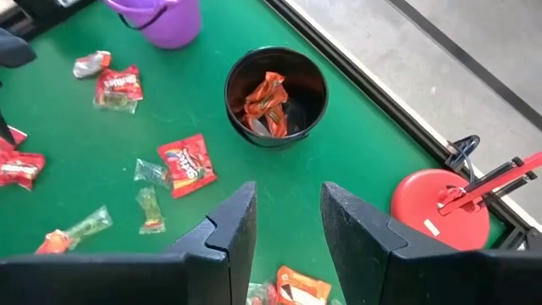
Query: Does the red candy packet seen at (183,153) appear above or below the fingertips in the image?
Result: In the image, the red candy packet seen at (183,153) is above the fingertips.
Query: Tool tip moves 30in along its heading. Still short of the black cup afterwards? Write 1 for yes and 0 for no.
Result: 0
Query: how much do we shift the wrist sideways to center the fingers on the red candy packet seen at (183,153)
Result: Around 6.2in to the left.
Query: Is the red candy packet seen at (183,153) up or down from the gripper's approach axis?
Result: You'd move down.
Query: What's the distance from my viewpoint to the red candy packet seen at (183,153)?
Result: Estimated at 18.5in.
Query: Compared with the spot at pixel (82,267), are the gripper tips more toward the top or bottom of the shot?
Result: The gripper tips are nearer the top of the shot than the spot at pixel (82,267).
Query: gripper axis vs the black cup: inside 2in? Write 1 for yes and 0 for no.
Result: 1
